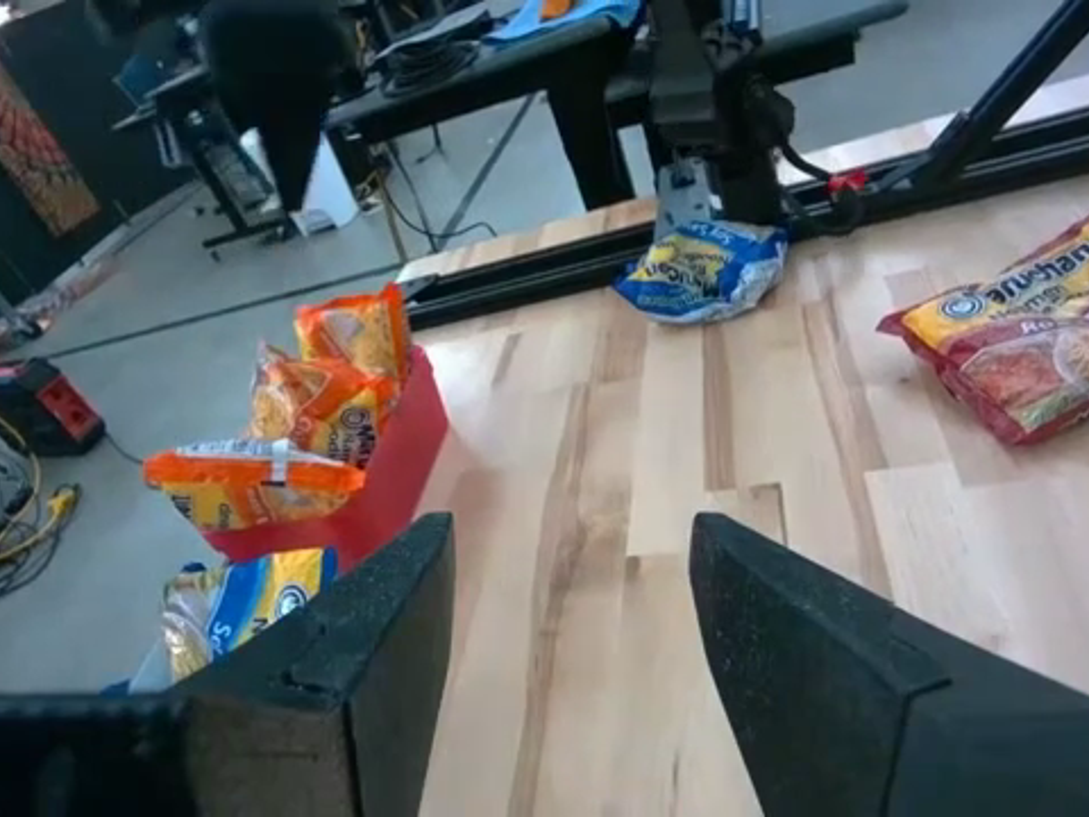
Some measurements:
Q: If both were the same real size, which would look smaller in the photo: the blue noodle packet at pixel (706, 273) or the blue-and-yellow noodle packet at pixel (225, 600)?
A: The blue noodle packet
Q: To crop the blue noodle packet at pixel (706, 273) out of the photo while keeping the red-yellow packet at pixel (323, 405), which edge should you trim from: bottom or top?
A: Top
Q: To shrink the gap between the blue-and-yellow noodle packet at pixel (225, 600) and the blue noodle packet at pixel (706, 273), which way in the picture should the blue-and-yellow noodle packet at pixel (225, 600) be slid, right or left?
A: Right
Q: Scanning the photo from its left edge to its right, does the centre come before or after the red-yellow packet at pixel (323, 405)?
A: After
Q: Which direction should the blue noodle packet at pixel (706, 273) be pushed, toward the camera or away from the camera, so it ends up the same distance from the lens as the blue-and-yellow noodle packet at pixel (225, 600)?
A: Toward the camera
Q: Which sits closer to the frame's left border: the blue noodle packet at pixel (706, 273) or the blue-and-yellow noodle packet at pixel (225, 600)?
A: The blue-and-yellow noodle packet
